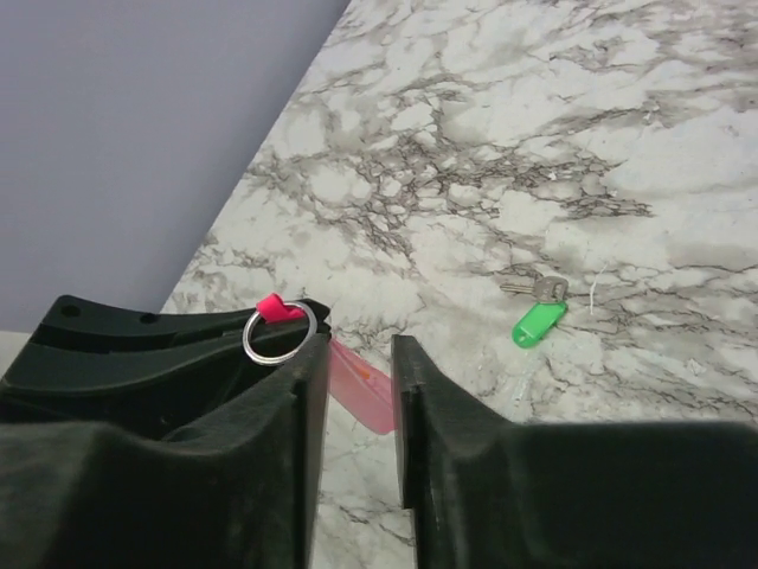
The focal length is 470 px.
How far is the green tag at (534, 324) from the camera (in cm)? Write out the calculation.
Actual size ≈ 4.2 cm
Opposite edges: (516, 344), (555, 303)
Apparent size = √((555 - 516)² + (344 - 303)²) = 57 px
Depth = focal length × actual size / apparent size = 470 × 4.2 / 57 = 34.6 cm
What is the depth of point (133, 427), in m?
0.19
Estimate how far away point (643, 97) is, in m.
0.39
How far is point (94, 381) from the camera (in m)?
0.18
